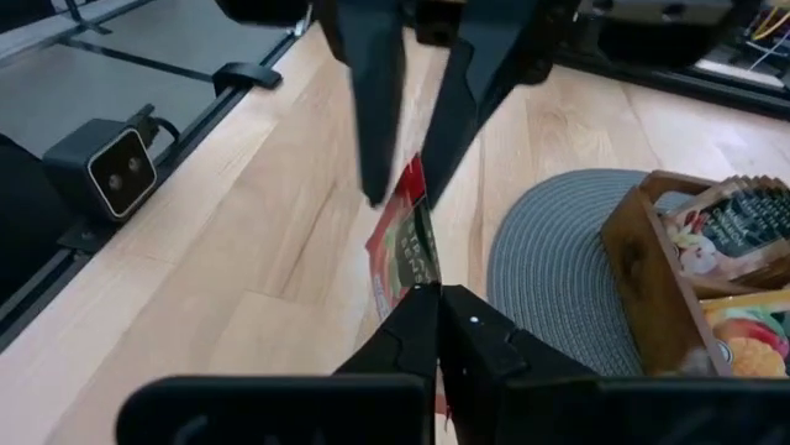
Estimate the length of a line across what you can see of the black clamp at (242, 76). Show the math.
Actual size ≈ 6.3 cm
Opposite edges: (212, 80), (279, 73)
Apparent size = √((279 − 212)² + (80 − 73)²) = 67 px
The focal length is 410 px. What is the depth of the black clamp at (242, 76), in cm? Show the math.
Depth = focal length × actual size ÷ apparent size = 410 × 6.3 ÷ 67 = 38.6 cm
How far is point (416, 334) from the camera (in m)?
0.07
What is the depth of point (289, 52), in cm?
45.0
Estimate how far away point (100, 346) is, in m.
0.20
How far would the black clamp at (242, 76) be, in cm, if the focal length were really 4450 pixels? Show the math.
Depth = focal length × actual size ÷ apparent size = 4450 × 6.3 ÷ 67 = 418.4 cm
